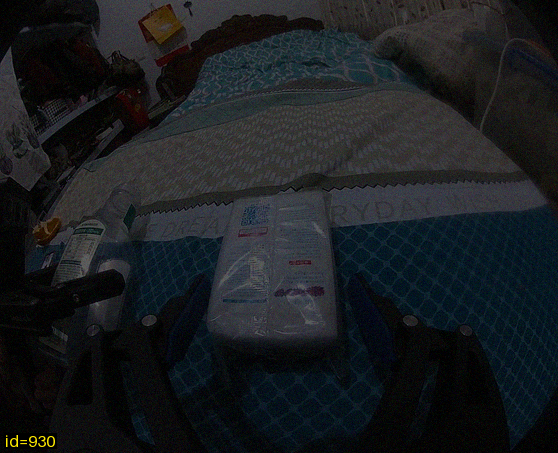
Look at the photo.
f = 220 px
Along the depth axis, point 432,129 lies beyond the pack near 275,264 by 12.1 cm.
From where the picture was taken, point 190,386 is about 9.5 cm away.
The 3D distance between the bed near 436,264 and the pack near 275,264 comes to 10.4 cm.
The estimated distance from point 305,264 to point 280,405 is 7.8 cm.
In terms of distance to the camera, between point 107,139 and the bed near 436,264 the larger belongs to point 107,139.
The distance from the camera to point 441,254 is 11.3 cm.
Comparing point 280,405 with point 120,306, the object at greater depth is point 120,306.
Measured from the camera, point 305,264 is 9.9 cm away.
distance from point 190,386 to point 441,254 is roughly 18.0 cm
